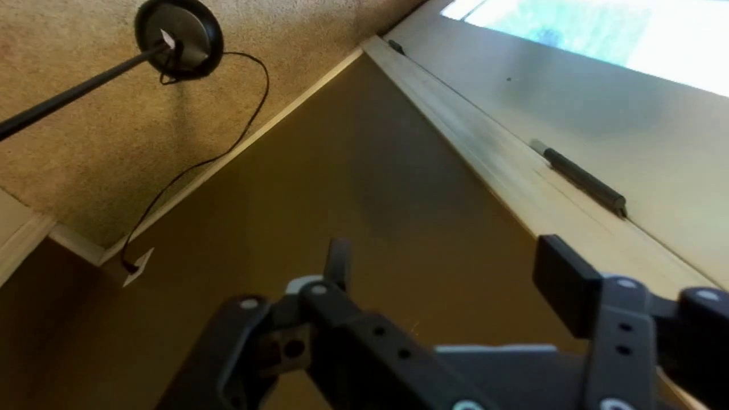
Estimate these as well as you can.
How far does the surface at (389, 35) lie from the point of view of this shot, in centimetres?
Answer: 121.8 cm.
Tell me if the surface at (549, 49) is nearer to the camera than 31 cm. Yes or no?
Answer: no
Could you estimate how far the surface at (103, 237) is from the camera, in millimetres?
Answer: About 1484 mm.
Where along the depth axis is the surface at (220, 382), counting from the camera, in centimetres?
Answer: Close to 8.5 cm.
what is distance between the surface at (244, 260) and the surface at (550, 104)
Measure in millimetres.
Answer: I'd say 534 mm.
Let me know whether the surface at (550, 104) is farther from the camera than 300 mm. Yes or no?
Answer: yes
